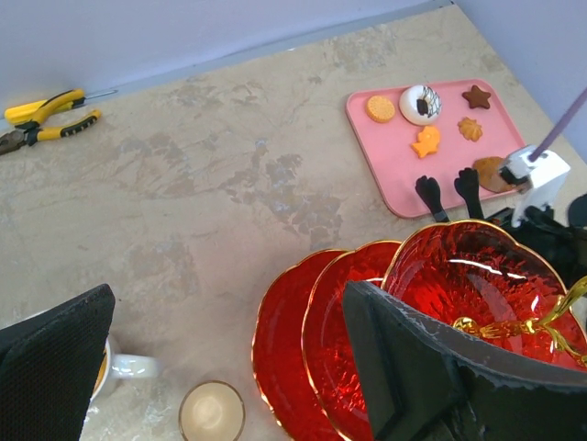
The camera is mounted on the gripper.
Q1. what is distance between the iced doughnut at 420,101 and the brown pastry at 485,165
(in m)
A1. 0.145

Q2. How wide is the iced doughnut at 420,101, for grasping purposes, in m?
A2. 0.066

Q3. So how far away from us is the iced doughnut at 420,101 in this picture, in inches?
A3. 24.6

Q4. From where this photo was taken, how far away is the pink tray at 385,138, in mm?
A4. 618

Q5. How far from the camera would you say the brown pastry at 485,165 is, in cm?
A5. 62.1

